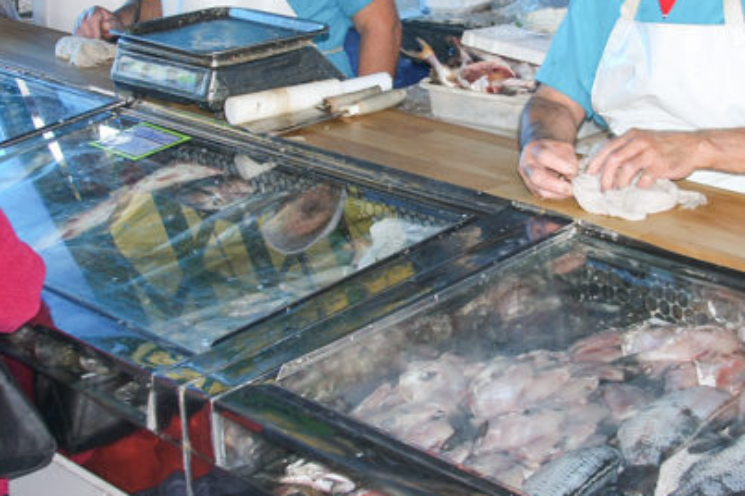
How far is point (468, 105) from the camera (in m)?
3.272
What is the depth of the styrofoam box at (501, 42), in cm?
407.0
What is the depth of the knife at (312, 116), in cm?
313.7
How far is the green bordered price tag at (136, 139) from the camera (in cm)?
300.8
